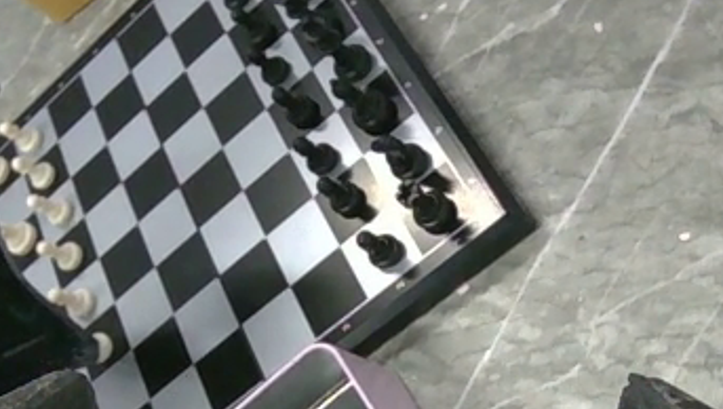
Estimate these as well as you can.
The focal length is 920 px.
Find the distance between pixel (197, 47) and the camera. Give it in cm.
About 52 cm from the camera.
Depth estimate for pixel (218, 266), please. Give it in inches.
About 18 in.
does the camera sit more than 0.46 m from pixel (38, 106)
yes
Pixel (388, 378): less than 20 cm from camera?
no
